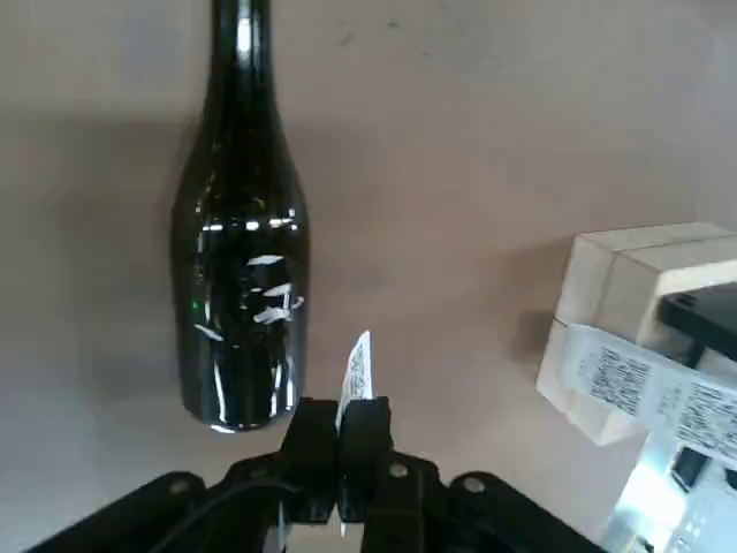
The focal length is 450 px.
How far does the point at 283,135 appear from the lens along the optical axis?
0.29 m

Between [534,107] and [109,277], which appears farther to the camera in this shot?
[534,107]

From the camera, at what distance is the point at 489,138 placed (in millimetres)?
366

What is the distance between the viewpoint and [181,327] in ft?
0.89

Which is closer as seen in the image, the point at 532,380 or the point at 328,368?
the point at 328,368

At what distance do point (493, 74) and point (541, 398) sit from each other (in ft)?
1.28

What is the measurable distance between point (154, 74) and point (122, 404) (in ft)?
0.79

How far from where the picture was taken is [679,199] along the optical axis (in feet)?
1.62

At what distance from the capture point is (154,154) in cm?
27.6

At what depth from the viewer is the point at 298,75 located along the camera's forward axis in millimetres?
289

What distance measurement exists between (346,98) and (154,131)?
126 mm

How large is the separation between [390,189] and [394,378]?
190 millimetres

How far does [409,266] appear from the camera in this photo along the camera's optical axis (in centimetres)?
38.9

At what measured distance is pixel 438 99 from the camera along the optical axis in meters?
0.33

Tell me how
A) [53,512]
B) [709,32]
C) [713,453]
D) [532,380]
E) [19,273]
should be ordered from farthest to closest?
[532,380], [709,32], [53,512], [713,453], [19,273]

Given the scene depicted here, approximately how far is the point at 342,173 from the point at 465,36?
133 mm

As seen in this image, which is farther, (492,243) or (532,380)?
(532,380)

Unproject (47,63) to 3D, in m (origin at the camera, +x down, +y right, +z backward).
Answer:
(-0.117, -0.175, -0.238)

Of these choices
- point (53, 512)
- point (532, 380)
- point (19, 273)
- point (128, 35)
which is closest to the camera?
point (128, 35)

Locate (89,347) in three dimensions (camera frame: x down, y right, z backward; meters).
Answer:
(0.046, -0.199, -0.310)

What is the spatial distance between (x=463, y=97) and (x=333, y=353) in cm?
23.7

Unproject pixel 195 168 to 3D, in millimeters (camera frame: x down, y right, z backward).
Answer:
(-65, -102, -257)

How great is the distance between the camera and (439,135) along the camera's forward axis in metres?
0.35
